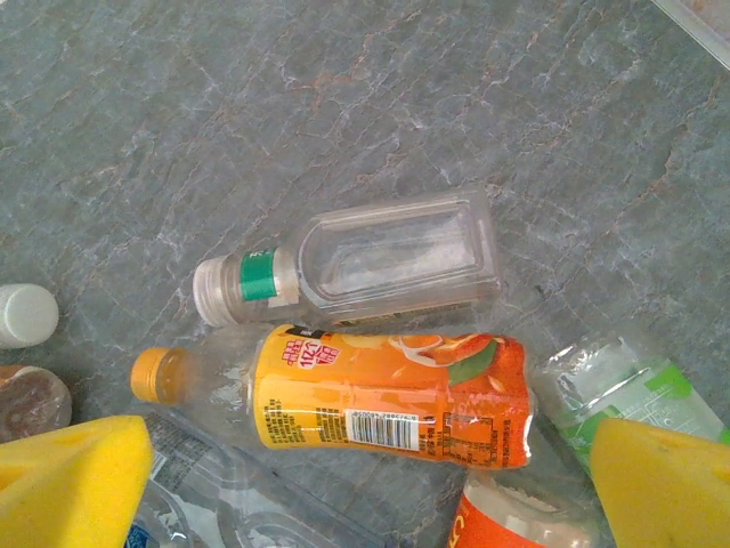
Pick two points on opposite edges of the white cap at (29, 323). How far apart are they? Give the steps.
True size: about 3.9 cm
Edge pixels: (29, 283), (29, 346)
Size in the image = 346 - 283 = 63 px
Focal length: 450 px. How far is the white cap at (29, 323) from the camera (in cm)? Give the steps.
Depth = focal length * true size / size in the image = 450 * 3.9 / 63 = 27.9 cm
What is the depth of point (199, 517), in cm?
21.2
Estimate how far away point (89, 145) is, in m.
0.340
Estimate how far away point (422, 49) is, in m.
0.307
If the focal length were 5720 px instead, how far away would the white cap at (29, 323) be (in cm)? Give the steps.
Depth = focal length * true size / size in the image = 5720 * 3.9 / 63 = 354.1 cm
